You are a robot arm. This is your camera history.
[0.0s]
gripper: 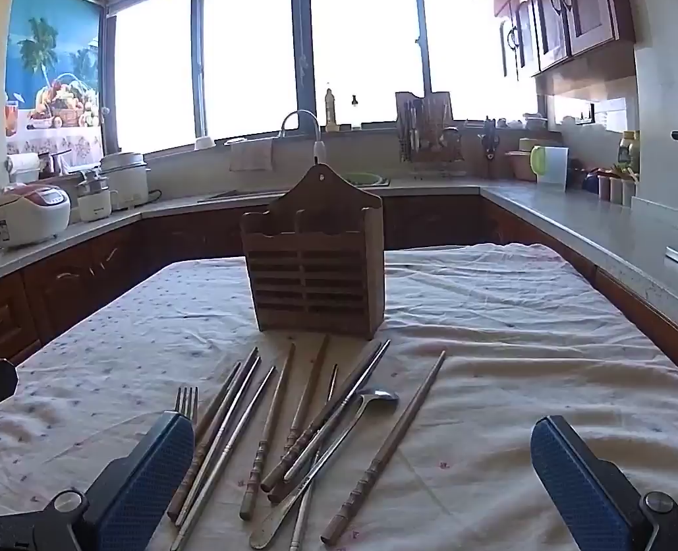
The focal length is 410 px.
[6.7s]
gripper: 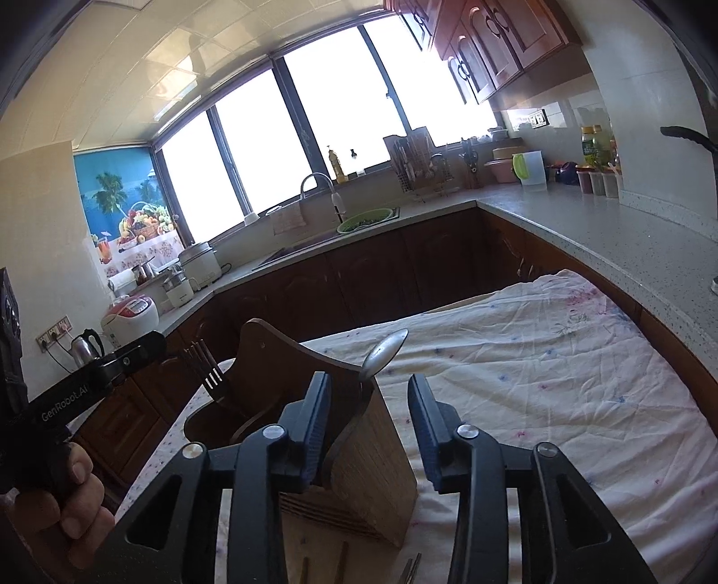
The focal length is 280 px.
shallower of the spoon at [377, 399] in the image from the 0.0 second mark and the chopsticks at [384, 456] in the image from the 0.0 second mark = The chopsticks
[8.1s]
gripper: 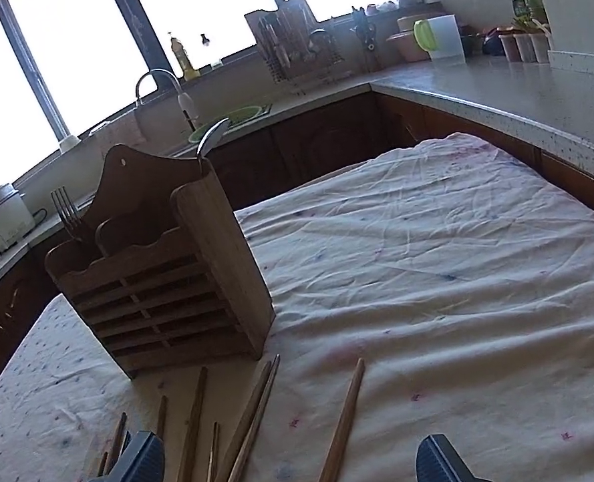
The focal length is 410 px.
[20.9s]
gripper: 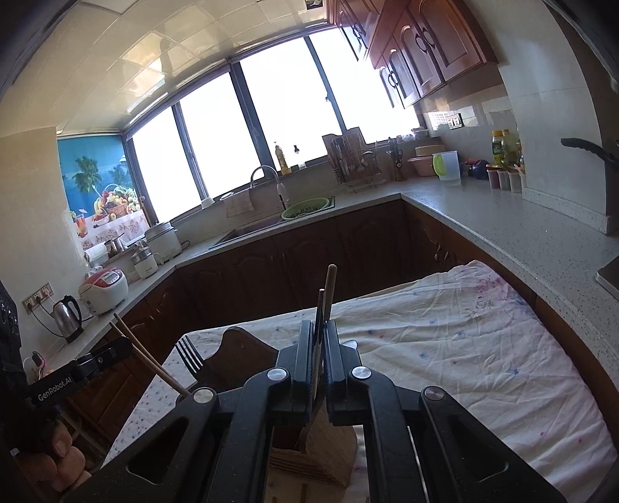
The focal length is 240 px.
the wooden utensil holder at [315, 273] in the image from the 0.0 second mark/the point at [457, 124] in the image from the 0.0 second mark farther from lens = The point at [457, 124] in the image from the 0.0 second mark
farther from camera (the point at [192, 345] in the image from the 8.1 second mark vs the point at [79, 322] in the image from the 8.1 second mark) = The point at [79, 322] in the image from the 8.1 second mark
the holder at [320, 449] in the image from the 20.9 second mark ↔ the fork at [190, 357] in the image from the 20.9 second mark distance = 155 mm
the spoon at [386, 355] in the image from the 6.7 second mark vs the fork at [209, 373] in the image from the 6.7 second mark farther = The fork
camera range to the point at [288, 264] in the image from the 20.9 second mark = 1299 mm
